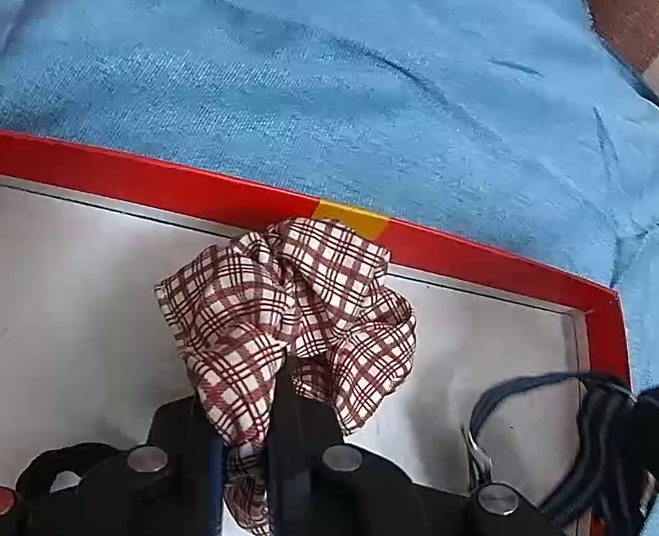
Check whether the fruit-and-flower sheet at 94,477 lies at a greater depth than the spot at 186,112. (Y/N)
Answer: not found
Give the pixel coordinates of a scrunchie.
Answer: 292,313
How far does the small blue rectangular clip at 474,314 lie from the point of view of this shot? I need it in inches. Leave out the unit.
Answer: not found
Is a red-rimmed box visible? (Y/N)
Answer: Y
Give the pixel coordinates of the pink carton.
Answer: not visible
